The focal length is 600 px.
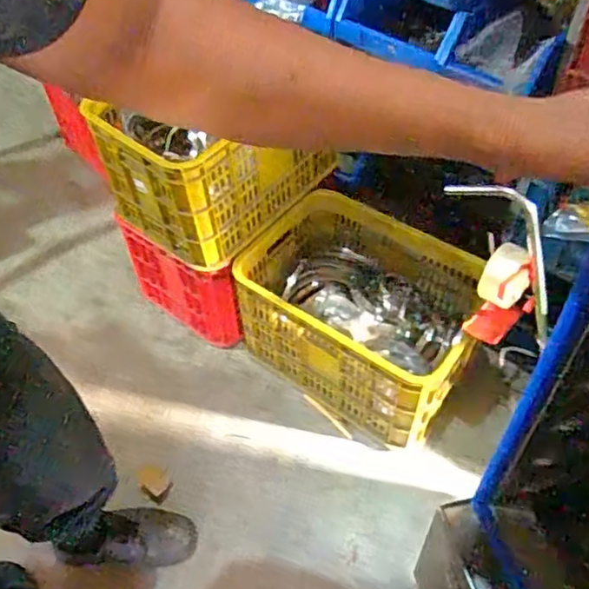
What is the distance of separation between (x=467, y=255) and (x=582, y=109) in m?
1.065

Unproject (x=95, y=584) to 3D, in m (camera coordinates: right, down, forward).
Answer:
(-0.398, 0.580, 1.218)

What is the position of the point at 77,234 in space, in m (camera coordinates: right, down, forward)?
(-0.696, -0.194, 1.906)

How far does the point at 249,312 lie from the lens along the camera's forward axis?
4.691ft

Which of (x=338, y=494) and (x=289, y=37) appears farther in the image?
(x=338, y=494)

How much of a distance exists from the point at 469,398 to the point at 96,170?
1.543 m

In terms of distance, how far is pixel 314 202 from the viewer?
1524 mm

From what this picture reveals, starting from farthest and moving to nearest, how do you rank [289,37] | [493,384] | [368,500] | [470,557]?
[493,384], [368,500], [470,557], [289,37]

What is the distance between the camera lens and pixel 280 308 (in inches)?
52.43

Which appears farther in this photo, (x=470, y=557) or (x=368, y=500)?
(x=368, y=500)

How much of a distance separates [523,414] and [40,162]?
6.649ft

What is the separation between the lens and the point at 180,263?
4.716 ft

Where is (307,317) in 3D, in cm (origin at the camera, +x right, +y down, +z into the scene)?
(2.8, 4.8, 127.8)

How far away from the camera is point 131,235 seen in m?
1.527

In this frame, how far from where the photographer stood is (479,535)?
2.758 ft

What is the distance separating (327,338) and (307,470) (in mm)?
346

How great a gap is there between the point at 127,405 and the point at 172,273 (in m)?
0.366

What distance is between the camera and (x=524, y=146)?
0.383m

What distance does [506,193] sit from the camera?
104.8 cm

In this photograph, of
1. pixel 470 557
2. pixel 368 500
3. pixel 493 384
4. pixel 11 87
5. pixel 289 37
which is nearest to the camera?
pixel 289 37

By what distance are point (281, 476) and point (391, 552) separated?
284 mm

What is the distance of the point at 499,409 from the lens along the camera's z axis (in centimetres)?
150.6

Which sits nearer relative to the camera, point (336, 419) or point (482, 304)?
point (482, 304)
